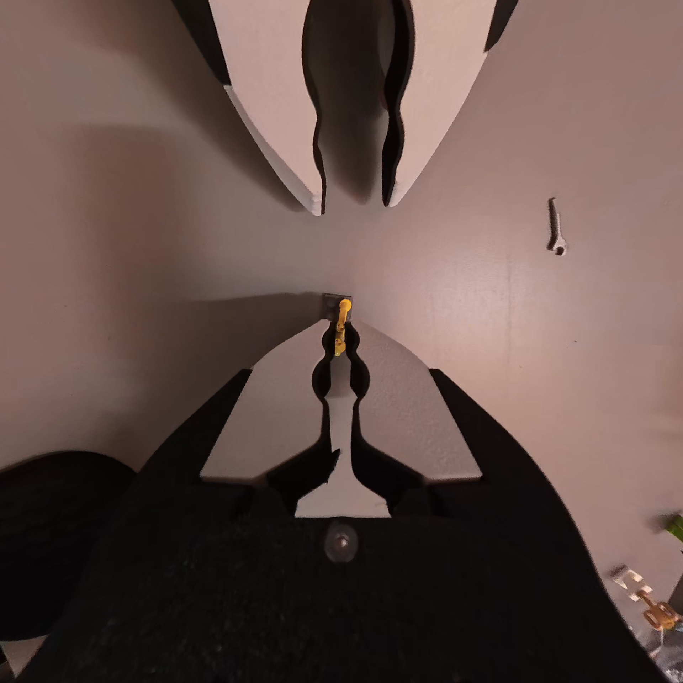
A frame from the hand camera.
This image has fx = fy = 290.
### If I'm looking through this camera, how far away is the spot at (x=62, y=45) (centimeters)?
12.7

### If I'm looking through this camera, how far away is the small dark grey studded plate @ (x=329, y=305) (centimeters)?
16.3

### If I'm looking through this camera, how far away is the spot at (x=591, y=296) (centimeters)?
16.4

### If I'm looking through this camera, how far away is the spot at (x=386, y=328) (centimeters)?
16.8

### If I'm looking through this camera, how far away is the spot at (x=373, y=167) (centimeters)?
14.3

